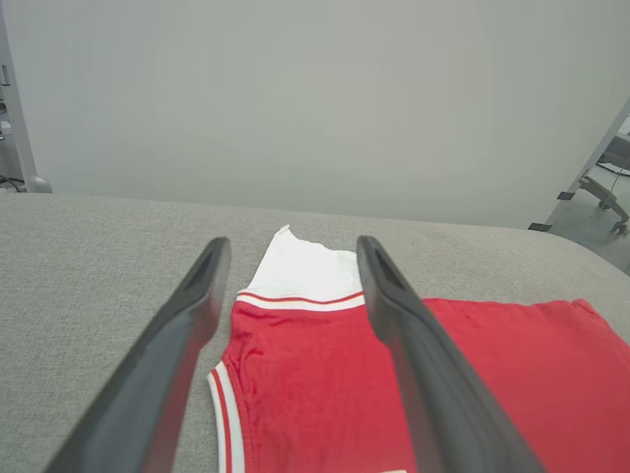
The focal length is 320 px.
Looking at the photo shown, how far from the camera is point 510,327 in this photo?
34.9 cm

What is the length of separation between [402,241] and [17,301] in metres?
0.433

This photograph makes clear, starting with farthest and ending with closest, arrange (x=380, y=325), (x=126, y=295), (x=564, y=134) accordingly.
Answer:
1. (x=564, y=134)
2. (x=126, y=295)
3. (x=380, y=325)

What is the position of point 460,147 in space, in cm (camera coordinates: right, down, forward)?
(30.3, -18.8, 69.6)

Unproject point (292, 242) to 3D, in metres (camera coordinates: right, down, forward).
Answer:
(-0.027, 0.006, 0.377)

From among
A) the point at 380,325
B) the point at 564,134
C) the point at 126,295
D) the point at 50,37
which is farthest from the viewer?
the point at 564,134

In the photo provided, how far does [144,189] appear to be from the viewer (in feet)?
2.098

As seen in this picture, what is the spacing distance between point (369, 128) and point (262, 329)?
495 millimetres

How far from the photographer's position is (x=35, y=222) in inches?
12.41

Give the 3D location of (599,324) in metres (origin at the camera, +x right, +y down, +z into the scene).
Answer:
(0.317, 0.099, 0.381)

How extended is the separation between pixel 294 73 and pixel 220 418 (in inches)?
21.23

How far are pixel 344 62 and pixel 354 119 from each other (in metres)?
0.106

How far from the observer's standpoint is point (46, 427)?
6.87 inches

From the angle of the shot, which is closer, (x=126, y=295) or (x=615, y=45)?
(x=126, y=295)

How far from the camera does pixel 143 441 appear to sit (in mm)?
51

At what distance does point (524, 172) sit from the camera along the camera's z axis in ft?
2.485

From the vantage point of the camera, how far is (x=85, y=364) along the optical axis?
0.209m

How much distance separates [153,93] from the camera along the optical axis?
1.754ft

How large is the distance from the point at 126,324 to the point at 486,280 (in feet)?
1.323

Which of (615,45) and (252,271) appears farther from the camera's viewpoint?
(615,45)

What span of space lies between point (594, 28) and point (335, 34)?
479 mm

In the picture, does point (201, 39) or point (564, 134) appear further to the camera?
point (564, 134)

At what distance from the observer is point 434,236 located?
504 mm
